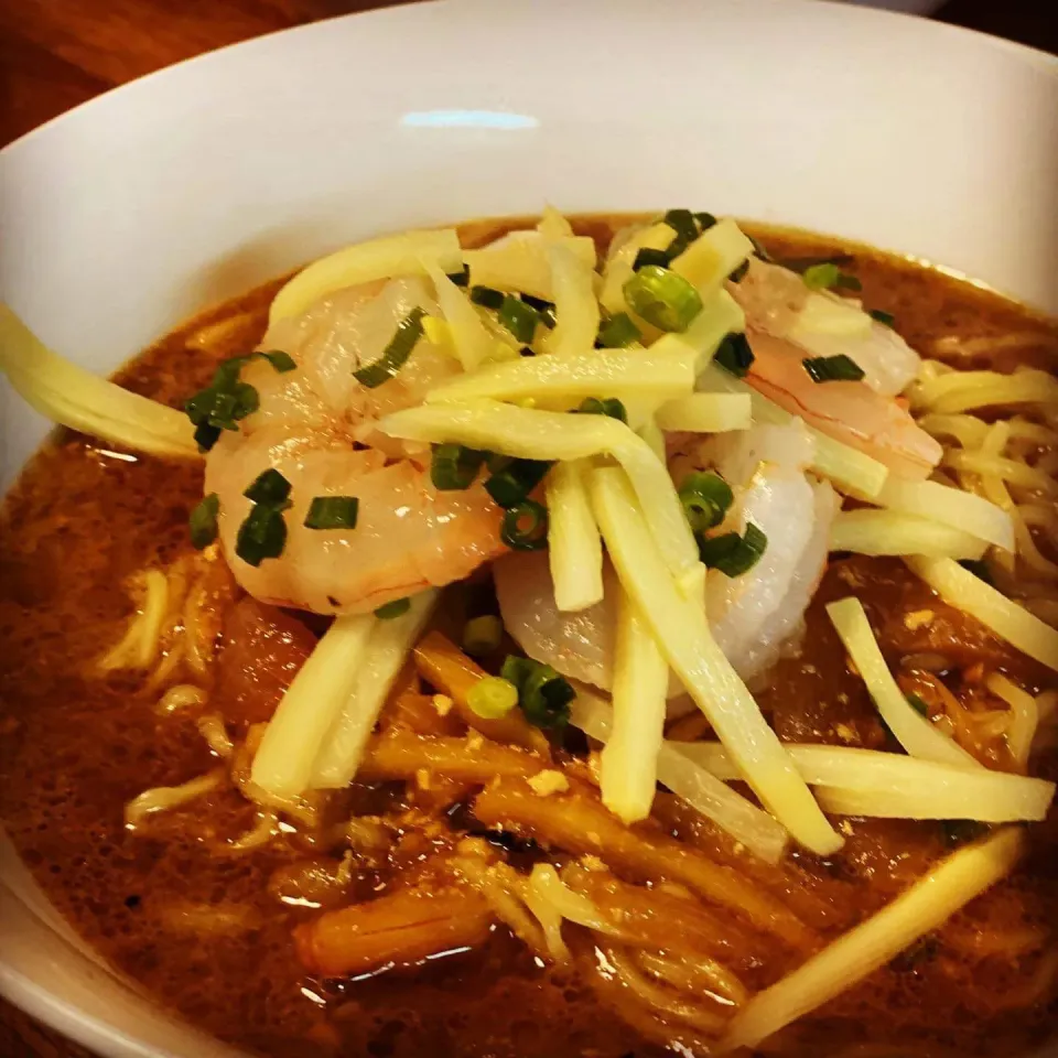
Operator: How far back from the lens is point 272,492?
Robot: approx. 21.3 cm
Operator: Give me the range from the camera to the green scallion garnish @ 393,352.
Robot: approx. 21.7 cm
Operator: Could you estimate how far point 1037,699 is from the camera?
Robot: approx. 22.2 cm
Operator: How long would a straight line from the green scallion garnish @ 393,352 to point 816,882 be?
Robot: approx. 8.1 cm
Operator: what depth is the julienned yellow vegetable @ 705,662 at
Robot: approx. 20.1 cm
Operator: I need to know if the translucent shrimp @ 348,464 is closer than 10 cm to the camera. Answer yes or no.
Robot: no
